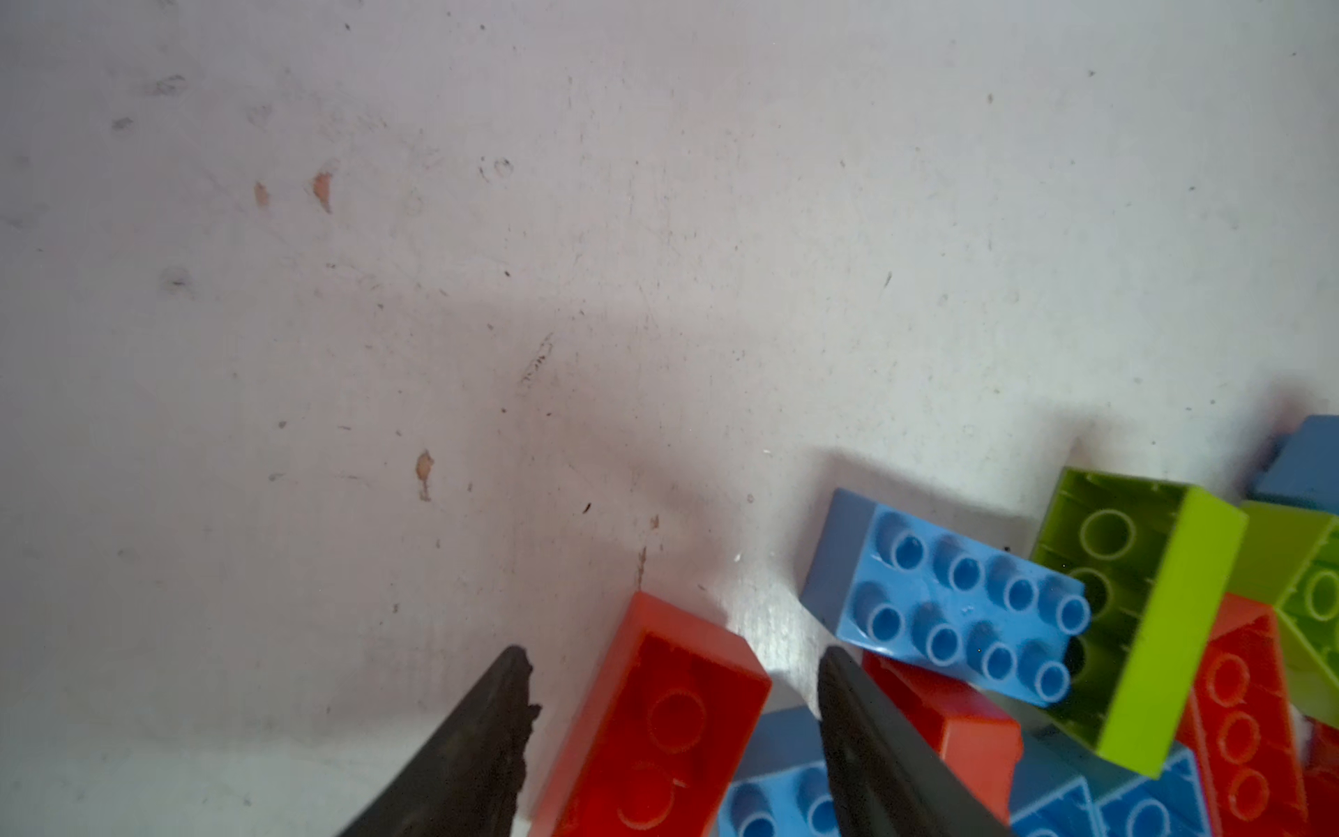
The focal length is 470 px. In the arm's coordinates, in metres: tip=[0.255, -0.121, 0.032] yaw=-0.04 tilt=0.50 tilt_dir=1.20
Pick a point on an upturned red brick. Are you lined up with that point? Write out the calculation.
Upturned red brick: pixel (660, 724)
Where the gripper would land: (660, 654)
Gap right in the image ≈ 0.000 m
Gap up in the image ≈ -0.013 m
Image right, in the arm's axes = (cos(yaw), sin(yaw)) = (cos(-0.04), sin(-0.04)) = (0.999, -0.040)
Image up, in the arm's axes = (-sin(yaw), cos(yaw)) = (0.040, 0.999)
Move = gap right × image right + gap up × image up = 0.000 × (0.999, -0.040) + (-0.013) × (0.040, 0.999) = (-0.001, -0.013) m
Goal = tip + move = (0.255, -0.121) + (-0.001, -0.013) = (0.254, -0.134) m
Length of the move = √((-0.001)² + (-0.013)²) = 0.013 m
Lined up (within 0.02 m)? 0.013 < 0.02, so yes
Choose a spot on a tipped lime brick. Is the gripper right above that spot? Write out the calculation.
Tipped lime brick: pixel (1144, 616)
Where the gripper would land: (660, 654)
Gap right in the image ≈ 0.113 m
Gap up in the image ≈ 0.006 m
Image right, in the arm's axes = (cos(yaw), sin(yaw)) = (cos(-0.04), sin(-0.04)) = (0.999, -0.040)
Image up, in the arm's axes = (-sin(yaw), cos(yaw)) = (0.040, 0.999)
Move = gap right × image right + gap up × image up = 0.113 × (0.999, -0.040) + 0.006 × (0.040, 0.999) = (0.113, 0.001) m
Goal = tip + move = (0.255, -0.121) + (0.113, 0.001) = (0.368, -0.120) m
Length of the move = √(0.113² + 0.001²) = 0.113 m
Lined up (within 0.02 m)? 0.113 ≥ 0.02, so no
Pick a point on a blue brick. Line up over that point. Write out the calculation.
Blue brick: pixel (942, 602)
Where the gripper would land: (660, 654)
Gap right in the image ≈ 0.069 m
Gap up in the image ≈ 0.007 m
Image right, in the arm's axes = (cos(yaw), sin(yaw)) = (cos(-0.04), sin(-0.04)) = (0.999, -0.040)
Image up, in the arm's axes = (-sin(yaw), cos(yaw)) = (0.040, 0.999)
Move = gap right × image right + gap up × image up = 0.069 × (0.999, -0.040) + 0.007 × (0.040, 0.999) = (0.069, 0.004) m
Goal = tip + move = (0.255, -0.121) + (0.069, 0.004) = (0.324, -0.117) m
Length of the move = √(0.069² + 0.004²) = 0.069 m
Lined up to begin with (within 0.02 m)? 0.069 ≥ 0.02, so no
